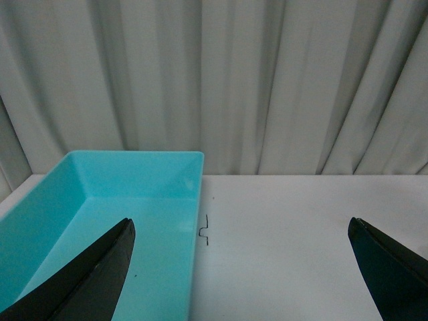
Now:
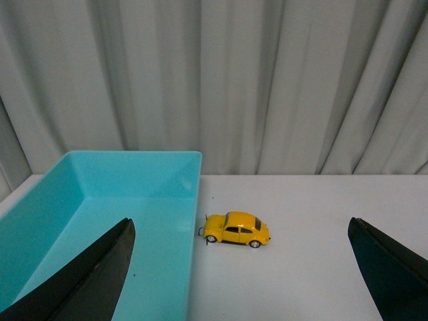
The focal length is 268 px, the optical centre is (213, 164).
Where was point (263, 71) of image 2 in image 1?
[265, 72]
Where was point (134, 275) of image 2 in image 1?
[135, 275]
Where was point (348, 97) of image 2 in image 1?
[349, 98]
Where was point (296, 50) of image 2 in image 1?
[298, 51]
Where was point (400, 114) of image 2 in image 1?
[400, 115]
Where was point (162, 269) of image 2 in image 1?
[163, 269]
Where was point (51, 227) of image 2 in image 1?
[52, 227]
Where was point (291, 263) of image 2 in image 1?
[292, 264]
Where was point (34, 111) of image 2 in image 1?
[35, 111]
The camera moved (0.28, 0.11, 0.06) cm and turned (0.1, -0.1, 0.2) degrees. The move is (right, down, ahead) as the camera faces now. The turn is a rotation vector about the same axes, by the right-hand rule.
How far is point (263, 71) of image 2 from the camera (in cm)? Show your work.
Match in image 1: (265, 72)
Lens distortion: small
With the camera's turn undone = (265, 72) rotated by (-0.1, 0.1, -0.2) degrees = (265, 72)
Disparity in x = 265 - 263 = 2 px, too small to triangulate
Depth by eye ≈ 47.9 cm
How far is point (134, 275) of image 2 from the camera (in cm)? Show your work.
Match in image 1: (135, 275)
Lens distortion: small
With the camera's turn undone = (135, 275) rotated by (-0.1, 0.1, -0.2) degrees = (136, 276)
Disparity in x = 136 - 134 = 2 px, too small to triangulate
Depth by eye ≈ 38.0 cm
